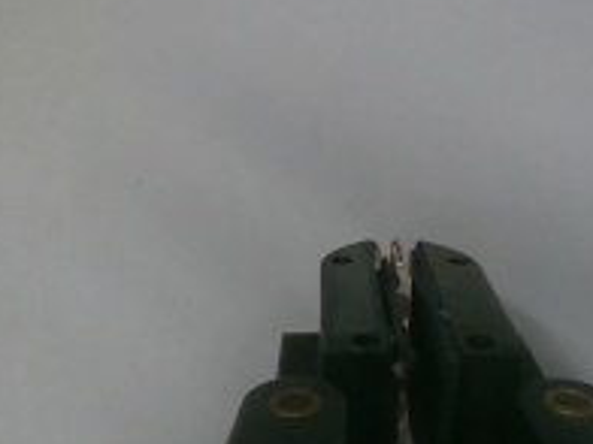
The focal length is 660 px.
Is pixel (564, 110) set back farther from the camera than pixel (588, 406)? (Y/N)
Y
For pixel (412, 92) and pixel (25, 348), how much farther from the camera is the first, in inches?
0.8
Verify: pixel (164, 22) has smaller depth from the camera than pixel (452, 294). (Y/N)
N
